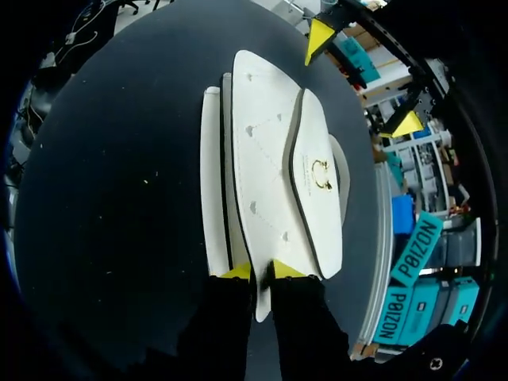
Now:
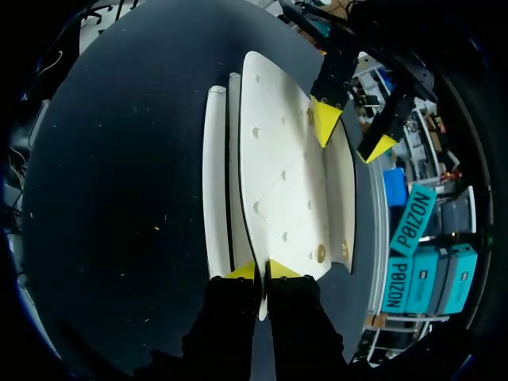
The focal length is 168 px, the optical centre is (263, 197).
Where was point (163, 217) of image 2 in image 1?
[155, 174]
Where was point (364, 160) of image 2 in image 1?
moved
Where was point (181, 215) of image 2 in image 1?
[171, 176]
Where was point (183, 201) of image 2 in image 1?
[177, 164]
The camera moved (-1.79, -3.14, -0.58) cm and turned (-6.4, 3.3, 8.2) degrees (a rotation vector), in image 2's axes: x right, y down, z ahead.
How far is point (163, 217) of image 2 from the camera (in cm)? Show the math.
Same point in image 1: (155, 174)
Lens distortion: too large to triangulate
Depth ≈ 10.6 cm
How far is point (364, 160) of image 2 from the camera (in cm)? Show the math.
Same point in image 1: it moved, so can't triangulate
Depth ≈ 13.8 cm
